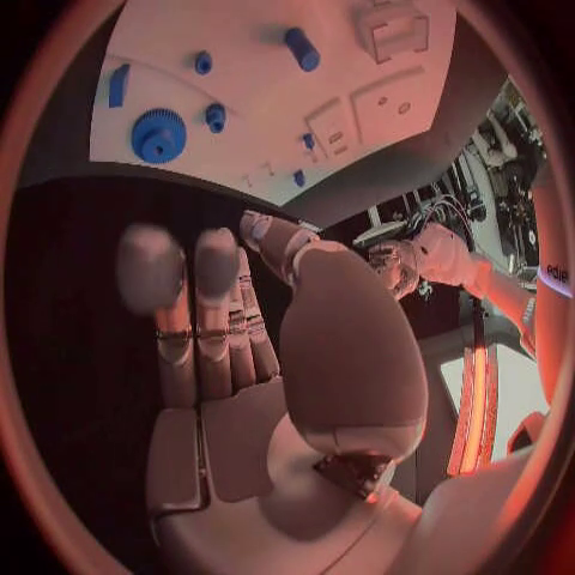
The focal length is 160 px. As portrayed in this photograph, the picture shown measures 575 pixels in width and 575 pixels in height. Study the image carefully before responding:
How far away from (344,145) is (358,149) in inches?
1.74

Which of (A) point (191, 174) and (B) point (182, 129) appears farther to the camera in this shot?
(A) point (191, 174)

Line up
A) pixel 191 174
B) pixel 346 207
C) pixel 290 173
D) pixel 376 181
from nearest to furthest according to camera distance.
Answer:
pixel 191 174 → pixel 290 173 → pixel 376 181 → pixel 346 207

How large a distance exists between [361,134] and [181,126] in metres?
0.255

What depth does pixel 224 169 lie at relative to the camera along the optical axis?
21.5 centimetres

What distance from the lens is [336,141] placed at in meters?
0.209

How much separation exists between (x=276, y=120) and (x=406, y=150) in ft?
1.001

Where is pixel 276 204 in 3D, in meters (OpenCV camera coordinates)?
(-0.018, -0.166, 0.385)

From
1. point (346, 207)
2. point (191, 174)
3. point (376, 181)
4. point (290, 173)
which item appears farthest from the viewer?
point (346, 207)

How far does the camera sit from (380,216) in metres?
1.418

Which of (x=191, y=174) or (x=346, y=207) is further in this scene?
(x=346, y=207)

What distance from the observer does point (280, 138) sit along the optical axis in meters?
0.191

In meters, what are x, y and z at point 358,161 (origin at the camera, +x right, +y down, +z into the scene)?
(0.160, -0.214, 0.281)

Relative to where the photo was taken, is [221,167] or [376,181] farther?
[376,181]

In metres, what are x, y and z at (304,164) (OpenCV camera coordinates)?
(0.040, -0.181, 0.265)

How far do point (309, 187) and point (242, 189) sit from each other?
0.529ft

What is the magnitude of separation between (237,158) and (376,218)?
5.454ft

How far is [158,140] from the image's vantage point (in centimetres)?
10.4

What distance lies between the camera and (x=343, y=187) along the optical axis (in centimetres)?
38.8

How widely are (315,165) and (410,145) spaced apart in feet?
0.723

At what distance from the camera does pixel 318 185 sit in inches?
13.70

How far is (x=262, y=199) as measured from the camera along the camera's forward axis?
1.126 feet

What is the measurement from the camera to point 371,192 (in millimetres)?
454
